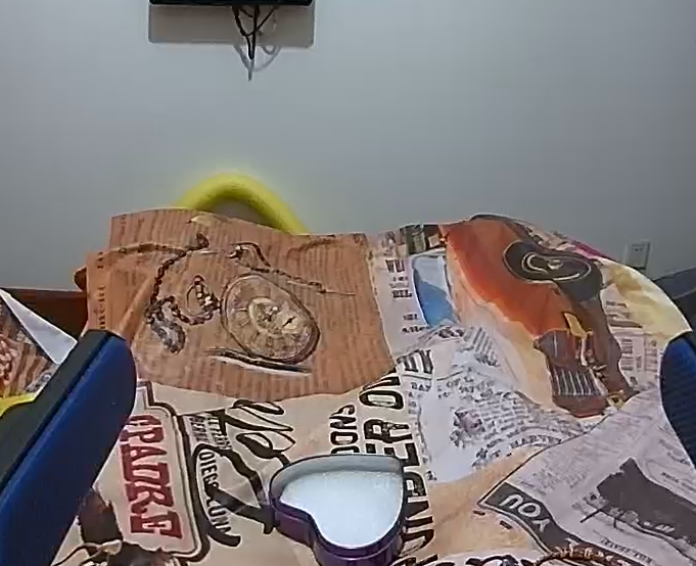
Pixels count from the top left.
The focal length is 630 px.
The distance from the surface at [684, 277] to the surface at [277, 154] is 1.25 meters.
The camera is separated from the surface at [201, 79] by 1.49 meters.
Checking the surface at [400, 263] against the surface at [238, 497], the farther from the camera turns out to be the surface at [400, 263].
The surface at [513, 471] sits 0.45 meters from the camera.
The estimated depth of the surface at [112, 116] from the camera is 1.50 meters.
